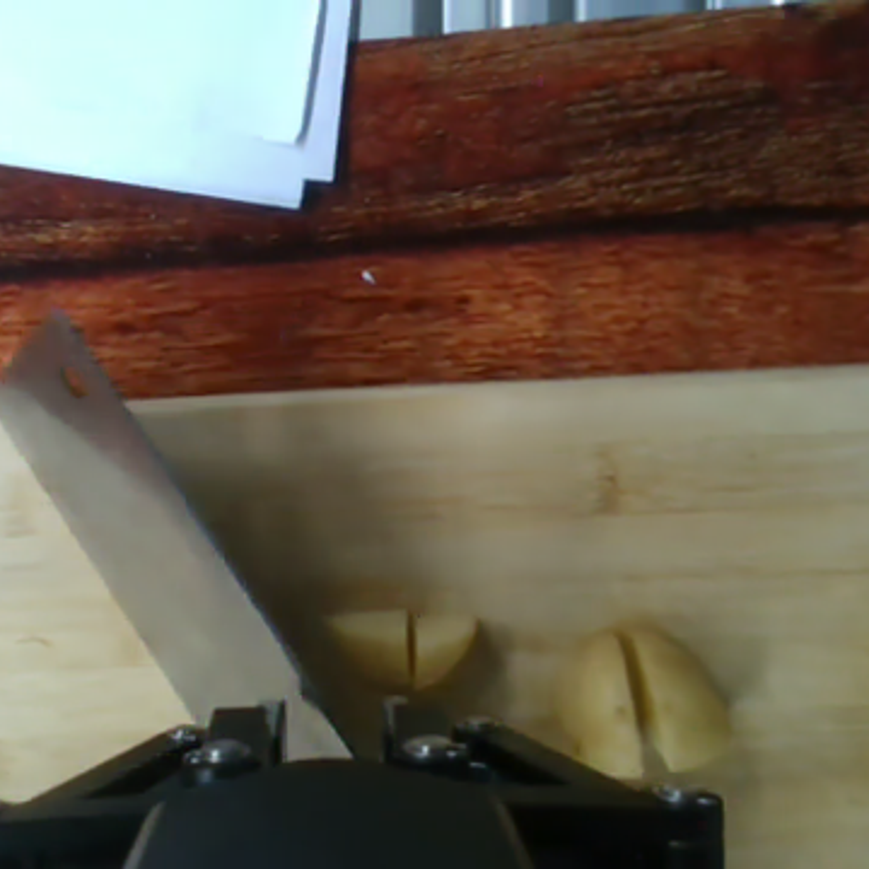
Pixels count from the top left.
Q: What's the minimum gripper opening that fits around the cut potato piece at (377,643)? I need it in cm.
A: about 2.0 cm
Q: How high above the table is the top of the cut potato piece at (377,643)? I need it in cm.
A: about 2.4 cm
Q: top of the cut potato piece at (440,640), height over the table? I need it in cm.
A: about 2.2 cm
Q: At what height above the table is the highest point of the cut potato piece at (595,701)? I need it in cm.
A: about 4.4 cm
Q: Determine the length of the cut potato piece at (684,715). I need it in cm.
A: about 3.5 cm
